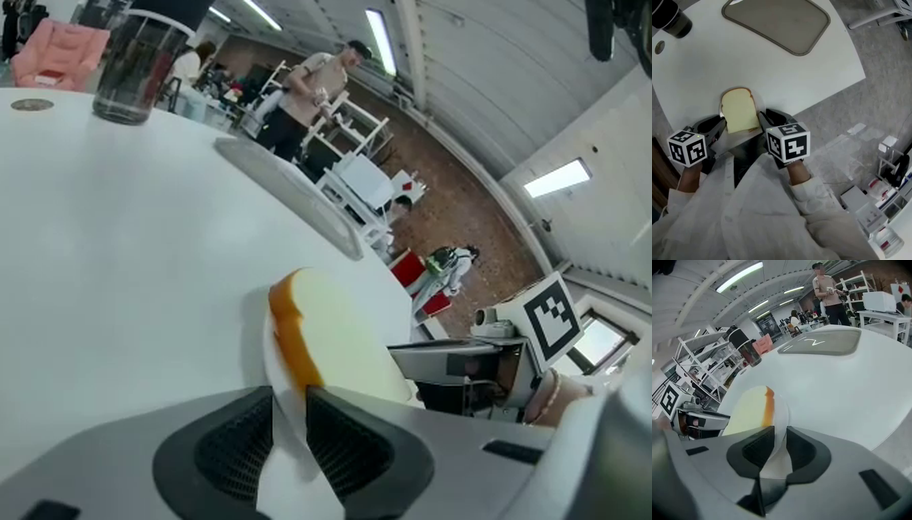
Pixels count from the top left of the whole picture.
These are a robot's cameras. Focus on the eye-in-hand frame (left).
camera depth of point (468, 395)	0.16 meters
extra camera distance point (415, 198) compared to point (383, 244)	0.46 meters
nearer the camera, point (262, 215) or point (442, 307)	point (262, 215)
